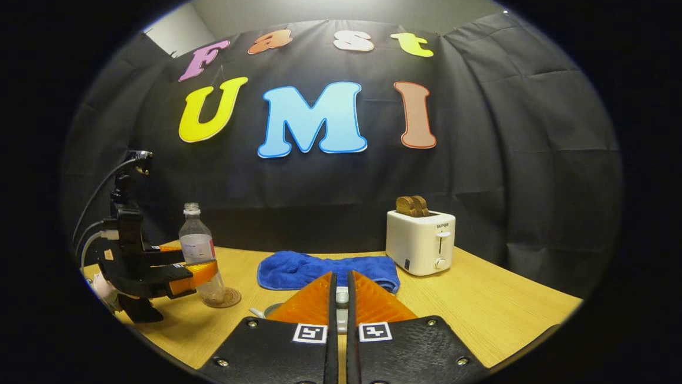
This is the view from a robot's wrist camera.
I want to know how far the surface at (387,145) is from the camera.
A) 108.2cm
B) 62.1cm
B

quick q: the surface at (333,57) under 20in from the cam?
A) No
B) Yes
A

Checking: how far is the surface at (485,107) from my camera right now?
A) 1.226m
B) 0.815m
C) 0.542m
C

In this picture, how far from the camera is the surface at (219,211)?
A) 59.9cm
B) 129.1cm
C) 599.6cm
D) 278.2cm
A

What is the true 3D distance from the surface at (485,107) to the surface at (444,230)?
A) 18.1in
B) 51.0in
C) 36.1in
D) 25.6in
D

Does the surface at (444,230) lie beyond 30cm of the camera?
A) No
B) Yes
B

